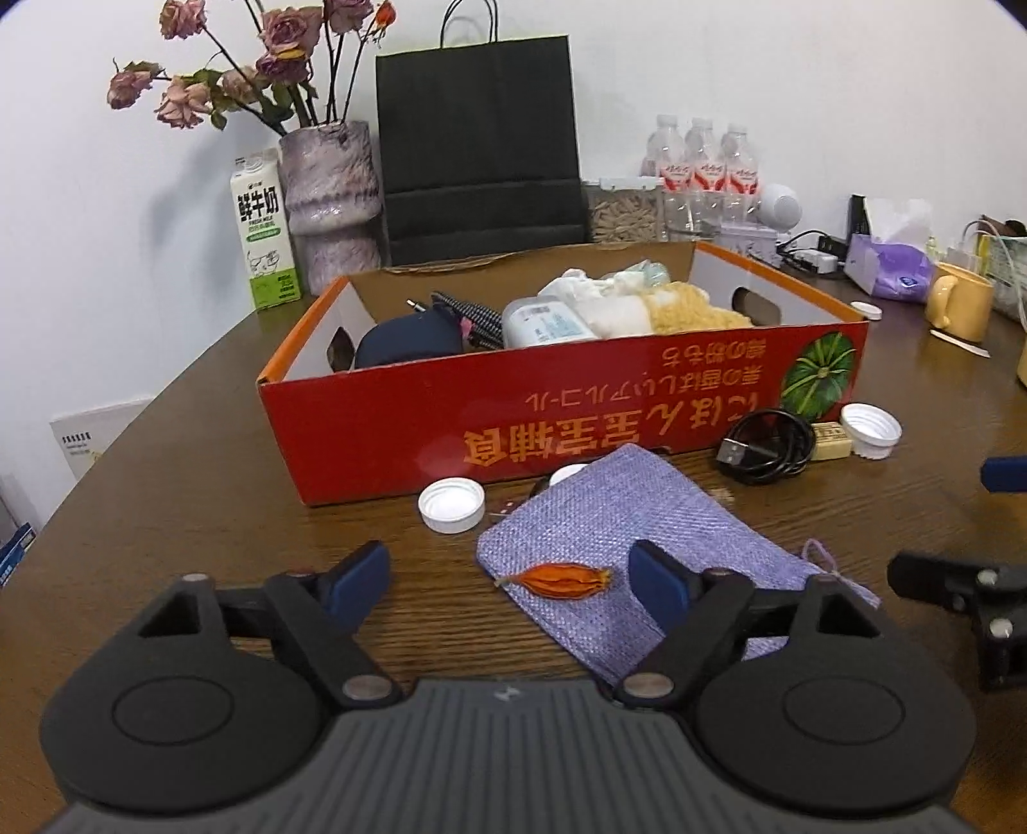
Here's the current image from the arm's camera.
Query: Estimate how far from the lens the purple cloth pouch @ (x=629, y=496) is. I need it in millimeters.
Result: I'd estimate 204 millimeters.
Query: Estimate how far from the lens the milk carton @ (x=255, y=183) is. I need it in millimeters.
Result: I'd estimate 537 millimeters.
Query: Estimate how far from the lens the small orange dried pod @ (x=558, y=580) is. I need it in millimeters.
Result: I'd estimate 167 millimeters.
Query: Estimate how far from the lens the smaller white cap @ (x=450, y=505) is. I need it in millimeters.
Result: I'd estimate 215 millimeters.
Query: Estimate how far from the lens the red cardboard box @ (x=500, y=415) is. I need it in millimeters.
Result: I'd estimate 214 millimeters.
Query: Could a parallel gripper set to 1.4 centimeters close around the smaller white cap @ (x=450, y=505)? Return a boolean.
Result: false
